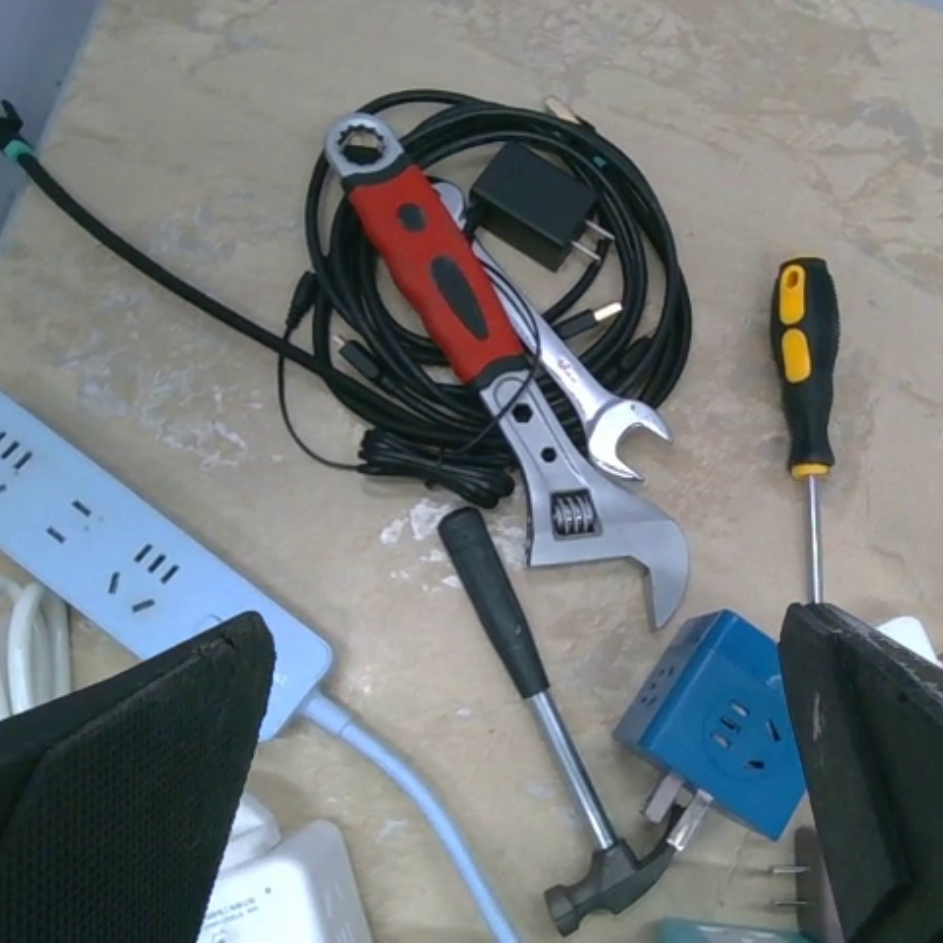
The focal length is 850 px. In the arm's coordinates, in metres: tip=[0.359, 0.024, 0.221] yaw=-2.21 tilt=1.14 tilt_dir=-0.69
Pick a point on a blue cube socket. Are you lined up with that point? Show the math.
Blue cube socket: at (708, 725)
Going straight down, the gripper lands at: (494, 681)
Error right in the picture ≈ 0.073 m
Error up in the picture ≈ -0.017 m
Picture right, in the arm's axes = (cos(yaw), sin(yaw)) = (cos(-2.21), sin(-2.21)) = (-0.597, -0.803)
Picture up, in the arm's axes = (-sin(yaw), cos(yaw)) = (0.803, -0.597)
Move = error right * picture right + error up * picture up = 0.073 * (-0.597, -0.803) + (-0.017) * (0.803, -0.597) = (-0.057, -0.048) m
New position = tip + move = (0.359, 0.024) + (-0.057, -0.048) = (0.302, -0.024) m
Length of the move = sqrt((-0.057)^2 + (-0.048)^2) = 0.075 m
Lined up (within 0.02 m)? 0.075 >= 0.02, so no
